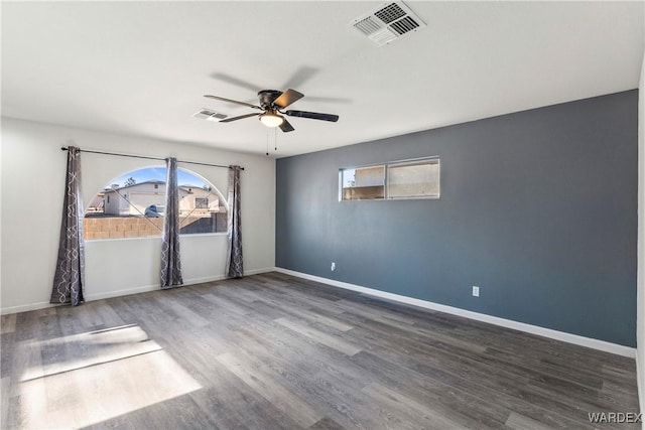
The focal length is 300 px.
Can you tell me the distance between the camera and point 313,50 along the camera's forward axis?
226 centimetres

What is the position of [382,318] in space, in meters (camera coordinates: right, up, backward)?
(0.77, -1.33, -3.87)

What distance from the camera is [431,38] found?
2.10 m

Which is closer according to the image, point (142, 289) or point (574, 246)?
point (574, 246)

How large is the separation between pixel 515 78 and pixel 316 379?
3108 mm

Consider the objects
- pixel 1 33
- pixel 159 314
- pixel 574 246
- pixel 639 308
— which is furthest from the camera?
pixel 159 314

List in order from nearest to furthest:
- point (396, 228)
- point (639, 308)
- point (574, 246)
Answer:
point (639, 308) < point (574, 246) < point (396, 228)

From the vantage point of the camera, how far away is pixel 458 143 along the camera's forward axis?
4043 millimetres

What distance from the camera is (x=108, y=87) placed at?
2.92 m

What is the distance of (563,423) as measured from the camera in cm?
197

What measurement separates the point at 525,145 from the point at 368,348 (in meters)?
2.88

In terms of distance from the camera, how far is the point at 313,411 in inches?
81.7

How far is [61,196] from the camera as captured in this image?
4.32 meters

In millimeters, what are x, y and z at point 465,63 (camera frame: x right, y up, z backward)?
(1151, 1220, -2443)

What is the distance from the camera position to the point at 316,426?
6.33ft

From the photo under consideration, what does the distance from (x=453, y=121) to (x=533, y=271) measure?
80.6 inches

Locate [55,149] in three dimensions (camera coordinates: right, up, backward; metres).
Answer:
(-3.75, 0.92, -4.26)

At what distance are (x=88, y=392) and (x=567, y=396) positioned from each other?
11.8 feet

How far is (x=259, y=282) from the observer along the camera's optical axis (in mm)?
5758

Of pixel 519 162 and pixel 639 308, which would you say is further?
pixel 519 162

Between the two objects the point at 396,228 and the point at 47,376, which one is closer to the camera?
the point at 47,376

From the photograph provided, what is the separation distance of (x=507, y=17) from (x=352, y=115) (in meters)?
2.01

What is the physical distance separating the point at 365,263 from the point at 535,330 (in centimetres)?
244
